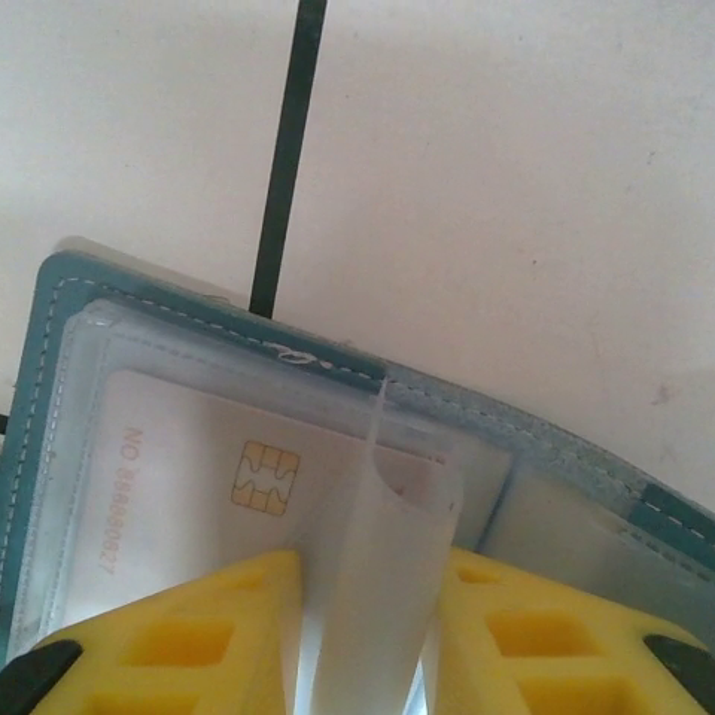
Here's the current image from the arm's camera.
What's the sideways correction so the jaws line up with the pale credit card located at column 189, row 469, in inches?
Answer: 1.0in to the left
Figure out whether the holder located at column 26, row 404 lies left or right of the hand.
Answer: Left
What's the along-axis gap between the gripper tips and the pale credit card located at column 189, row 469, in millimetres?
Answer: Approximately 6mm
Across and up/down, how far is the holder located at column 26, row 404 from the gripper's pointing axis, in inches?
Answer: 2.2in to the left / 0.9in up
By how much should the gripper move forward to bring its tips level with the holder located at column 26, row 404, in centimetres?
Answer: Approximately 1.6cm
